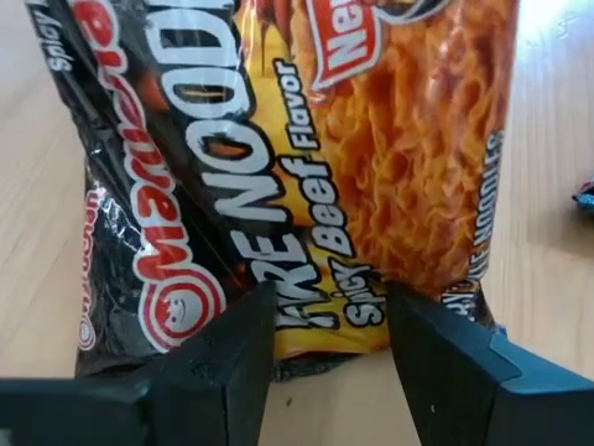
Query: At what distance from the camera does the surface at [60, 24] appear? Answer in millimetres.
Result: 74 millimetres
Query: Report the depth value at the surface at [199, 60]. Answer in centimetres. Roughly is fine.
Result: 7 centimetres
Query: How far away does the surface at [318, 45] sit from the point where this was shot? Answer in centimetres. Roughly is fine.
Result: 7 centimetres
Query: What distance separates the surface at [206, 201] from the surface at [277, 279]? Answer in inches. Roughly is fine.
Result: 1 inch
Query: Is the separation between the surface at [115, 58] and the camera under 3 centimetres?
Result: nope
